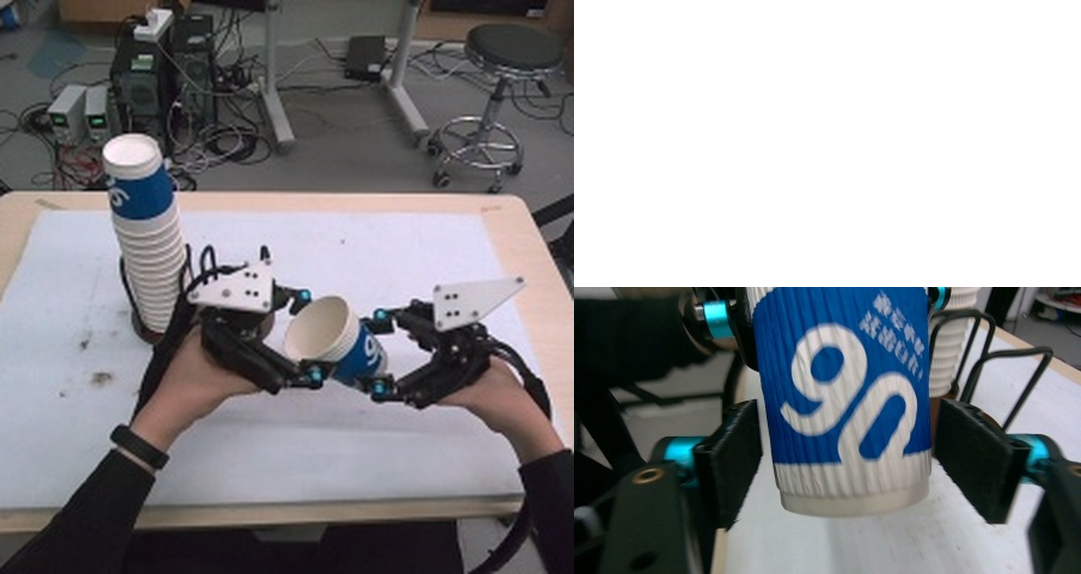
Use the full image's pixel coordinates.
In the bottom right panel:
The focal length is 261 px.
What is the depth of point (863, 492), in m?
0.077
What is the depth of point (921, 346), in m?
0.086
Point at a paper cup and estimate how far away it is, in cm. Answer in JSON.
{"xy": [846, 401], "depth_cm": 7.7}
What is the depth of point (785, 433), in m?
0.084
